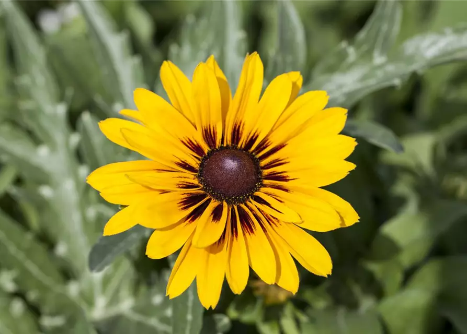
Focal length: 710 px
the flower disc florets at (230, 174) broader than 40 mm
Write 1 for yes and 0 for no.
0
Judging by the image, how wide do you think the flower head at (229, 178) is, in mm?
79
Along whichever side is longest, how long is the yellow petal at (245, 93), in mm?
28
depth of the flower head at (229, 178)
Measure in mm.
221
